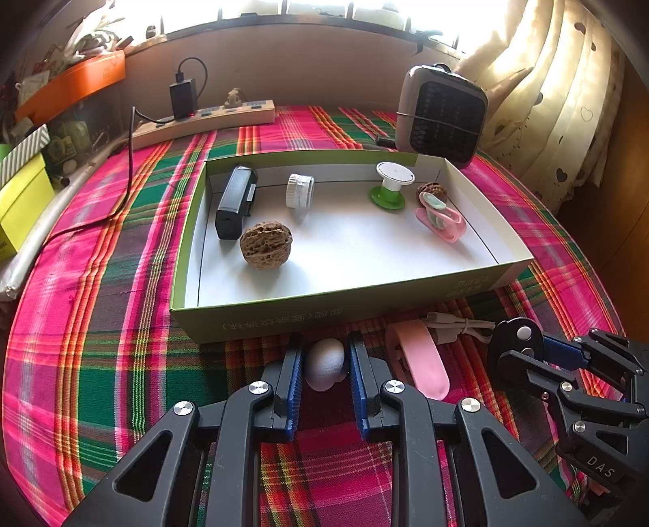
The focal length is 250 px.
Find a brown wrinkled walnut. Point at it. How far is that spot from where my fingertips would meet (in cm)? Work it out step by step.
Where the fingertips would meet: pixel (324, 340), depth ≈ 13.1 cm
Brown wrinkled walnut: pixel (267, 242), depth ≈ 13.9 cm
Forward = object depth − fingertip depth = 13.9 − 13.1 = 0.8 cm
Right of the fingertips ≈ -3.2 cm
Down from the fingertips ≈ -5.3 cm
Distance = √(forward² + right² + down²) = √(0.8² + (-3.2)² + (-5.3)²) = 6.2 cm
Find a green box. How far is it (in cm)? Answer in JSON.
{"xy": [361, 260], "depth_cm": 16.9}
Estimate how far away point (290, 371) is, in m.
0.089
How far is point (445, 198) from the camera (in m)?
0.204
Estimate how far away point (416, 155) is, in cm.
22.0
